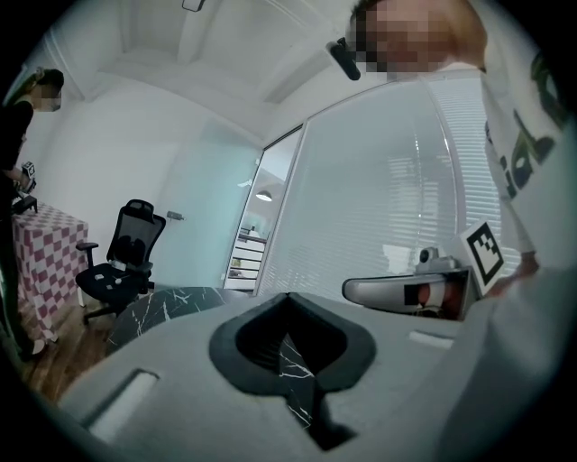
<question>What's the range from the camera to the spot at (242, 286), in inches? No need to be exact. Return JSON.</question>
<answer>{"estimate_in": 86}</answer>
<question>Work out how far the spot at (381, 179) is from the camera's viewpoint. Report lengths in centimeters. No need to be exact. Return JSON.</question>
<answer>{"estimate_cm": 59}</answer>
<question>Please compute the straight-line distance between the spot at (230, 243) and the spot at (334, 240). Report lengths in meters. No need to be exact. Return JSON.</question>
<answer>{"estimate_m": 1.55}</answer>
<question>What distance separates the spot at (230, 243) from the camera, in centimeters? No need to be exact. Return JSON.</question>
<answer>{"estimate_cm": 182}</answer>
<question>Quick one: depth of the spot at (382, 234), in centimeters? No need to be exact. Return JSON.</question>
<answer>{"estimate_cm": 54}</answer>
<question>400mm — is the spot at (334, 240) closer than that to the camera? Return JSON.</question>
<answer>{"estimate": false}</answer>
